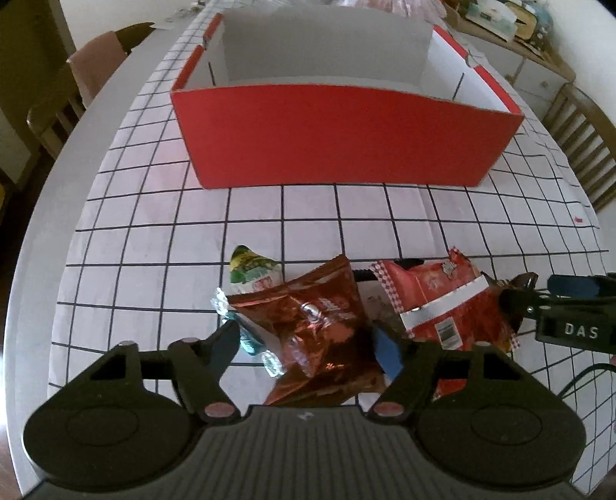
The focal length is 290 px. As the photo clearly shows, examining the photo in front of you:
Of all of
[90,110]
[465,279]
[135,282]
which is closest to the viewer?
[465,279]

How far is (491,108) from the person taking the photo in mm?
205

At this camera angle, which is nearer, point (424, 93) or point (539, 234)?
point (539, 234)

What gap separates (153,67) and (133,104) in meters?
0.13

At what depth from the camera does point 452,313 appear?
156mm

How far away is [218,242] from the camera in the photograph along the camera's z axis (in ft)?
0.74

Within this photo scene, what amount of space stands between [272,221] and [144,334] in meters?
0.14

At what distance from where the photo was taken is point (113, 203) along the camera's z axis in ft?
0.79

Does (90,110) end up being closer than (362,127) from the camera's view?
No

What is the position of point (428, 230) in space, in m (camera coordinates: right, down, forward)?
(0.109, -0.022, 0.237)

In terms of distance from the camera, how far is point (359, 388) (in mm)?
130

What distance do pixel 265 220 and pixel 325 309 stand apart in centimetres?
12.2

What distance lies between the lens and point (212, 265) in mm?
216

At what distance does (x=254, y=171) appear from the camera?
23.1 cm

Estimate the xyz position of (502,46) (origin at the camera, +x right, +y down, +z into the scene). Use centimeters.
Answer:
(59.5, -63.1, 53.1)

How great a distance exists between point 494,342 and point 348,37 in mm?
368

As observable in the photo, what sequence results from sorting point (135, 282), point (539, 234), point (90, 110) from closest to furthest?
point (135, 282) → point (539, 234) → point (90, 110)

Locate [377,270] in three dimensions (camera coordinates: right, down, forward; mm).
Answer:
(43, 9, 167)

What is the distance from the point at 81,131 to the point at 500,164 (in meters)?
0.58

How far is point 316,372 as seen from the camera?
0.414 ft

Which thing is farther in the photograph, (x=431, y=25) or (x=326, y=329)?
(x=431, y=25)

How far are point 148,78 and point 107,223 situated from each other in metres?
0.30

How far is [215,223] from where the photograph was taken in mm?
233
